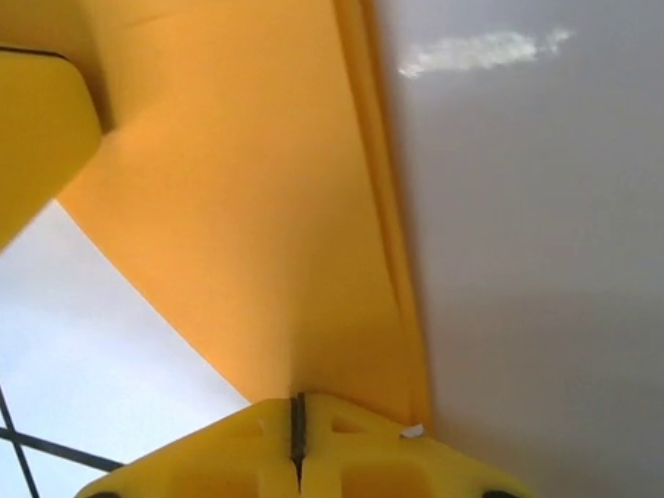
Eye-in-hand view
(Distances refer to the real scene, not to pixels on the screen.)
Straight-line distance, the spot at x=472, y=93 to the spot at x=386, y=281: 1 inch.
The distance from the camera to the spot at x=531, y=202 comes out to 3 inches.
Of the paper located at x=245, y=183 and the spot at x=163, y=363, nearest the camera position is the paper located at x=245, y=183.
